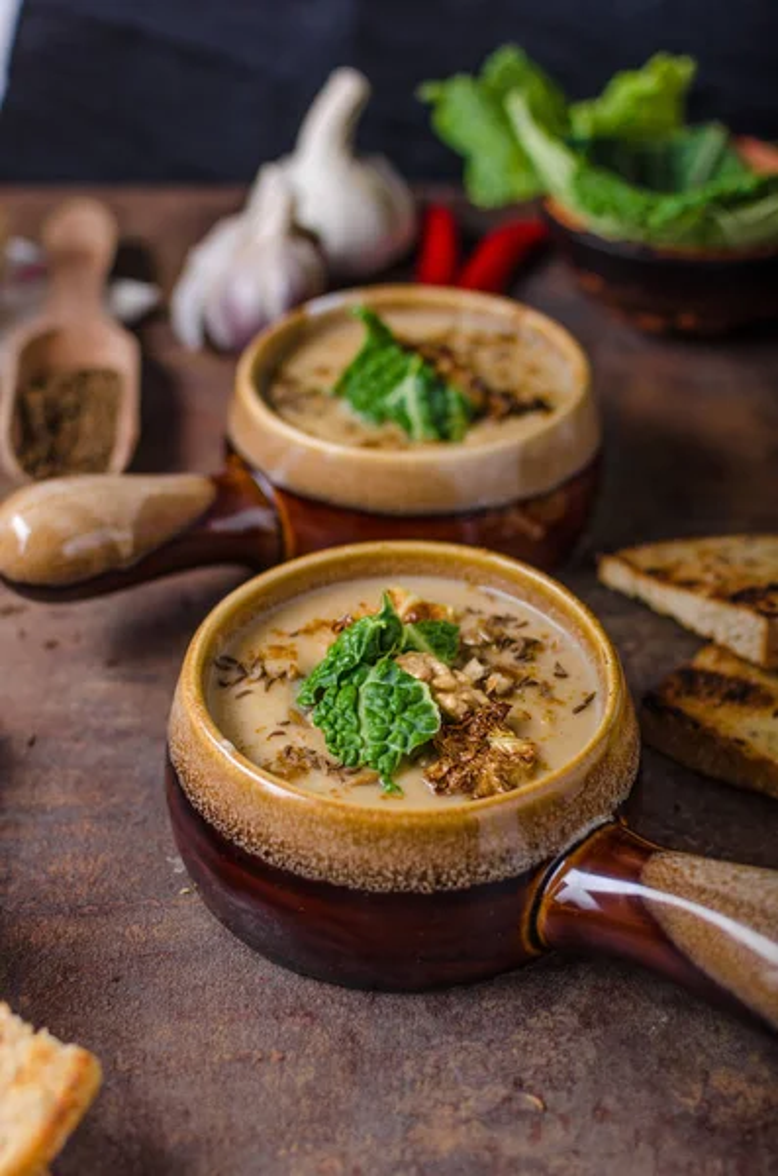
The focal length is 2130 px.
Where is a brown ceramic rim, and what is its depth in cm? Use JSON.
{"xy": [377, 830], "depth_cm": 52.2}
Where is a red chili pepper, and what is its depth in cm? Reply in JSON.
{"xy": [500, 255], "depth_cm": 87.9}
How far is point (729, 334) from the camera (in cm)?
84.2
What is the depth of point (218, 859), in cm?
54.4
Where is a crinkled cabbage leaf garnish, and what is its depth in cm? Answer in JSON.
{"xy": [377, 692], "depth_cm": 55.1}
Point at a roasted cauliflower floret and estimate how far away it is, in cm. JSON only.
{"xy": [481, 755], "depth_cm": 54.4}
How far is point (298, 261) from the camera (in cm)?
82.2
